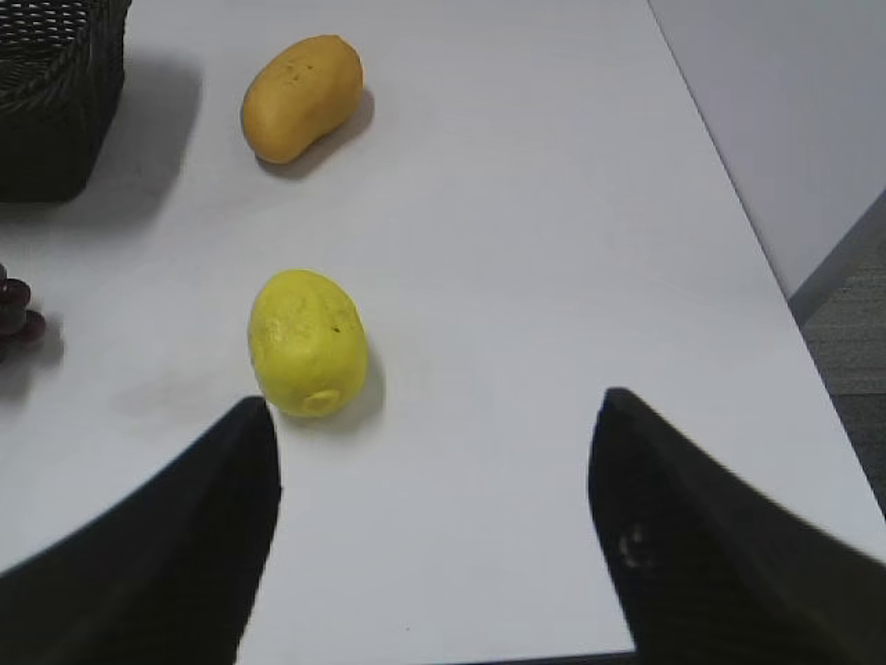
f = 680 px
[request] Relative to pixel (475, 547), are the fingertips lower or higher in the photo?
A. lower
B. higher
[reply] B.
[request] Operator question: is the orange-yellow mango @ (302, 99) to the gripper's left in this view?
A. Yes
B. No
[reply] A.
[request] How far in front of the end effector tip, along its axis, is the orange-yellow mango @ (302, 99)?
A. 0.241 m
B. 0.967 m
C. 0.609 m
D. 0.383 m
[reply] D.
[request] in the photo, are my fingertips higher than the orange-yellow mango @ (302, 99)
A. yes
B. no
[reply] B.
